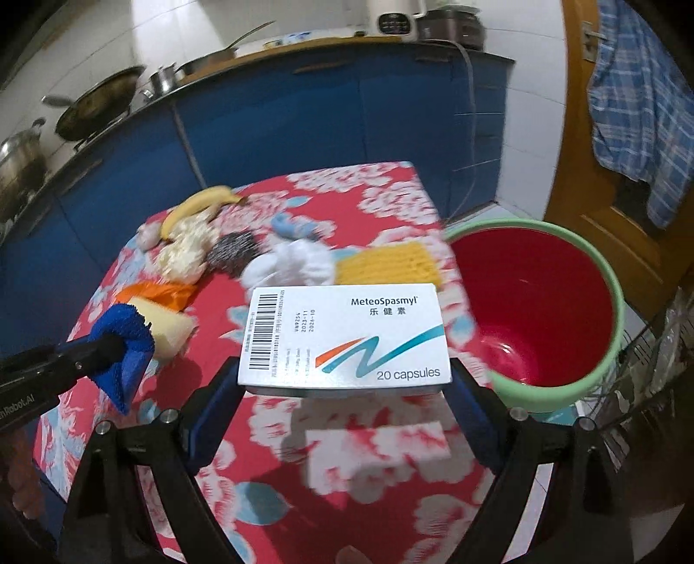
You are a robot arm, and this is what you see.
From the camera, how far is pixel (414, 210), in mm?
About 304 mm from the camera.
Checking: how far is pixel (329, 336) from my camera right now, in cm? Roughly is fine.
11 cm from the camera.
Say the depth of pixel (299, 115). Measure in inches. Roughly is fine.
Roughly 22 in.
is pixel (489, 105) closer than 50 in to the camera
Yes.
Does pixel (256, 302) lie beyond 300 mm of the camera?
No.
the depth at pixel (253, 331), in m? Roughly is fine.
I'd say 0.11 m.
